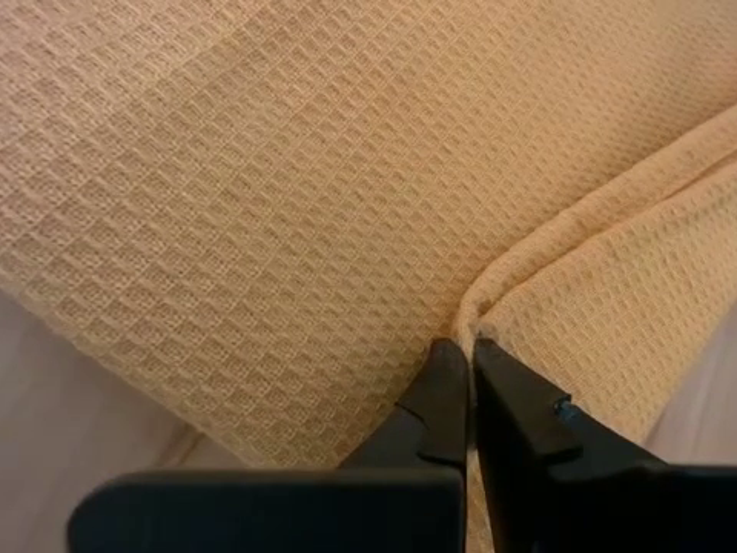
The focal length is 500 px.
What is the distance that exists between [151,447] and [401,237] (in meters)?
0.06

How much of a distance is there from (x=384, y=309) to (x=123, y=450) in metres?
0.05

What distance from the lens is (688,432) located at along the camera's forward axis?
0.496ft

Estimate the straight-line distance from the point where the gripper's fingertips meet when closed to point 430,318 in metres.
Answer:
0.01

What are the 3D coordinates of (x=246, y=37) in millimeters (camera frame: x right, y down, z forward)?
(-23, -45, 97)

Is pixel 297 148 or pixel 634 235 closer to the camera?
pixel 297 148

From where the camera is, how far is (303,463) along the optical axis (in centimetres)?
9.5

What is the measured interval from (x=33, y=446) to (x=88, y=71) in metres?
0.06

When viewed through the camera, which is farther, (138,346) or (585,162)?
(585,162)

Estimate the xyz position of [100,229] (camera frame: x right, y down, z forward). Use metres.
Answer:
(-0.043, -0.008, 0.084)

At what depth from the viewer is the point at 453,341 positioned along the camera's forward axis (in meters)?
0.11

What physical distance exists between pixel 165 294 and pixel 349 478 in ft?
0.21

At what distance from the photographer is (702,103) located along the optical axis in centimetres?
15.2

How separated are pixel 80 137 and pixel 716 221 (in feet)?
0.51

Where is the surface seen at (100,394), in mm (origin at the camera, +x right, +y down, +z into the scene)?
(-43, 19, 84)

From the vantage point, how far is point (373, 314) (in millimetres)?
105

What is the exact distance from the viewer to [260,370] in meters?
0.09

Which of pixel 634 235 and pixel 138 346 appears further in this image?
pixel 634 235

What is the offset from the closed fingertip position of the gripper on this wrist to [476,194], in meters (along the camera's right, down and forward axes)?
(0.005, -0.040, 0.010)

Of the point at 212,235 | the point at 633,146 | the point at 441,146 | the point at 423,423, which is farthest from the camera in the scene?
the point at 633,146

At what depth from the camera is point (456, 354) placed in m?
0.09

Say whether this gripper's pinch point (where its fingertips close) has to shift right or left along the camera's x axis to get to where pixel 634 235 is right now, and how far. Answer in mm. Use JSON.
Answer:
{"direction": "right", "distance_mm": 51}

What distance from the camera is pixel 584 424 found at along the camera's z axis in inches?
2.54

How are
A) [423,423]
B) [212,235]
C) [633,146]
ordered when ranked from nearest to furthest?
[423,423], [212,235], [633,146]

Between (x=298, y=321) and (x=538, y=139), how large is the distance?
7.9 cm

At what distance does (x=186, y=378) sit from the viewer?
0.09m

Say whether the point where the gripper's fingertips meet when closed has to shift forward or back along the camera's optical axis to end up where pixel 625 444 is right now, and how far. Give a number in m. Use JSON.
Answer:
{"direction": "back", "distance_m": 0.049}
